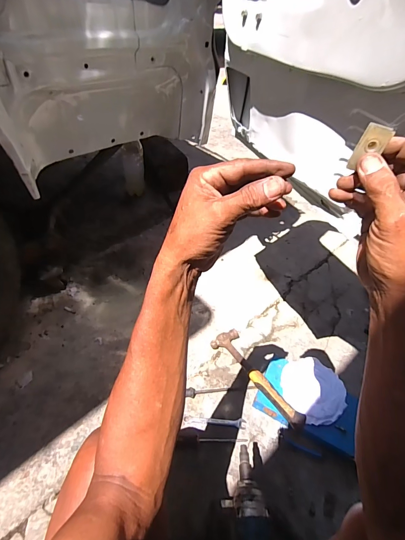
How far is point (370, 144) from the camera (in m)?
0.259
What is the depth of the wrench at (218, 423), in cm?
76.2
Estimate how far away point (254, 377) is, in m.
0.786
